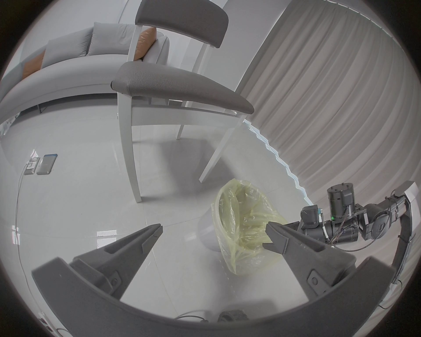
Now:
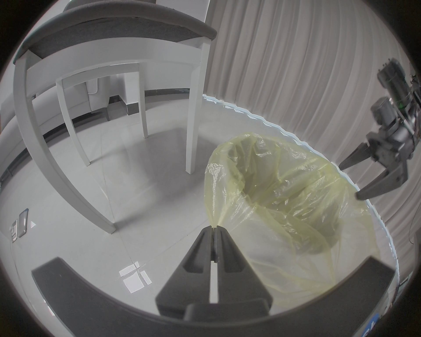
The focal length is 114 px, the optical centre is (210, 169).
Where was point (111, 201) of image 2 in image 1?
[142, 180]
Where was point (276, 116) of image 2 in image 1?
[288, 156]
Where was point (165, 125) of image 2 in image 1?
[194, 133]
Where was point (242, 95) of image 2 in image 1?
[267, 127]
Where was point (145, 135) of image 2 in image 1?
[178, 137]
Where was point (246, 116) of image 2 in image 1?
[264, 145]
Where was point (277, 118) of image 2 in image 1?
[288, 158]
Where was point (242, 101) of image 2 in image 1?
[266, 130]
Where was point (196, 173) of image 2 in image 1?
[205, 183]
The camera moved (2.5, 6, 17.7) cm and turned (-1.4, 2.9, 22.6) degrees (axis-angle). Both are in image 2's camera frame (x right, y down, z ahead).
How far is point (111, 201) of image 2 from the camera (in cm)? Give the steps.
In image 1: (142, 180)
Lens distortion: too large to triangulate
Estimated depth: about 29.4 cm
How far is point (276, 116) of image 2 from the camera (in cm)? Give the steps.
In image 1: (288, 156)
Lens distortion: too large to triangulate
Estimated depth: about 110.7 cm
